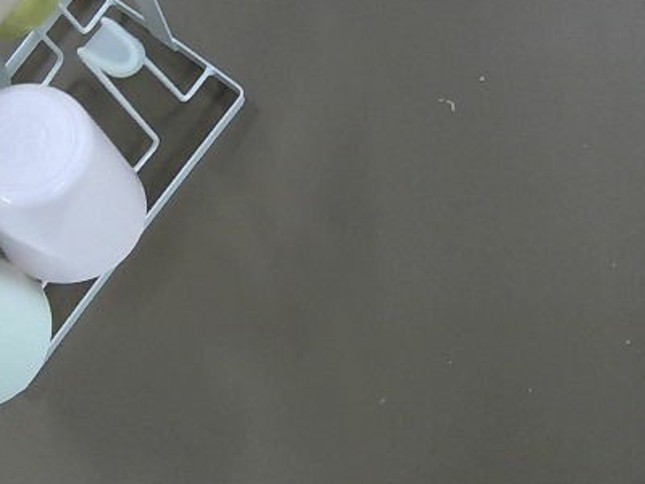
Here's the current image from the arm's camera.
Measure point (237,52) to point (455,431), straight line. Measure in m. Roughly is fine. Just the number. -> 0.26
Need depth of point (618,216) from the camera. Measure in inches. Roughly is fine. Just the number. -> 18
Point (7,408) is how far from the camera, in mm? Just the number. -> 434
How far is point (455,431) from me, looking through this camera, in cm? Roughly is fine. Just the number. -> 45
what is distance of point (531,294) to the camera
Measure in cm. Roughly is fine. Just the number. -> 46
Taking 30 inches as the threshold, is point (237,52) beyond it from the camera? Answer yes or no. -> No
